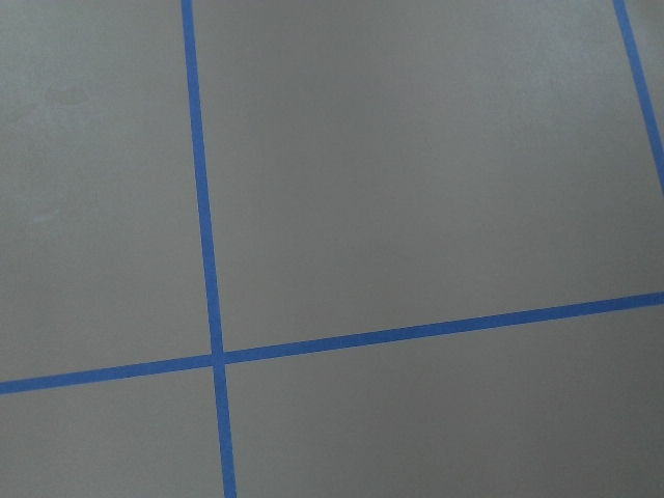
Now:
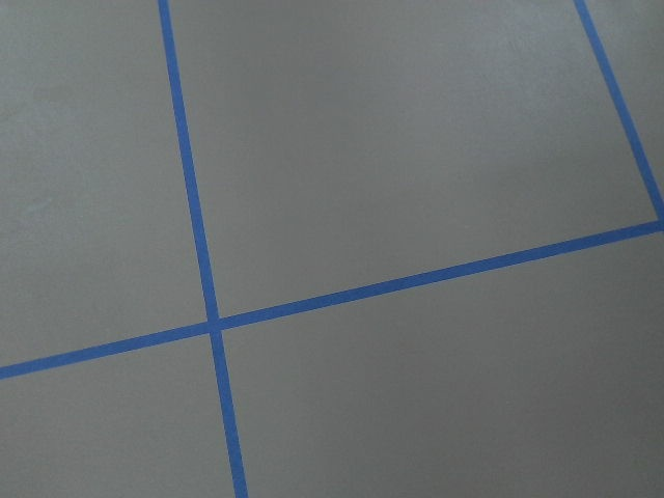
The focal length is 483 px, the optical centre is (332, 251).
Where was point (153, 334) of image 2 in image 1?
[155, 362]
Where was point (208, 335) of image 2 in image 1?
[210, 368]
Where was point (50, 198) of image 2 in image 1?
[57, 210]
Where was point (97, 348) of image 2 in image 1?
[97, 371]
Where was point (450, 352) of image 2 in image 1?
[457, 408]
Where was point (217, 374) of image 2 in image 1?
[218, 408]
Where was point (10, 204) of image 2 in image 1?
[16, 213]
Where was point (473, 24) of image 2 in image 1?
[515, 57]
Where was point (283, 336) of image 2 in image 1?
[288, 376]
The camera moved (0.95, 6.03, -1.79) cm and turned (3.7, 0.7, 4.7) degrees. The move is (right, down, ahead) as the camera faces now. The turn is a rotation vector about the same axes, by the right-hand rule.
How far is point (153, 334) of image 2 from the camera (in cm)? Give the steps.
Match in image 1: (155, 362)
Lens distortion: small
Without the rotation = (155, 362) rotated by (-3.7, -0.7, -4.7) degrees = (156, 411)
Disparity in y = 411 − 334 = 77 px
Pixels from centre = 411 − 251 = 160 px
Depth = (focal length × move down − pixels from centre × move ahead) / disparity = (483 × 6.03 − 160 × (-1.79)) / 77 = (2912.49 − (-286.4)) / 77 = 3198.89 / 77 = 41.5 cm
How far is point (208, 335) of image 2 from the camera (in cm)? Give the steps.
Match in image 1: (210, 368)
Lens distortion: small
Without the rotation = (210, 368) rotated by (-3.7, -0.7, -4.7) degrees = (213, 412)
Disparity in y = 412 − 335 = 77 px
Pixels from centre = 412 − 251 = 161 px
Depth = (focal length × move down − pixels from centre × move ahead) / disparity = (483 × 6.03 − 161 × (-1.79)) / 77 = (2912.49 − (-288.19)) / 77 = 3200.68 / 77 = 41.6 cm
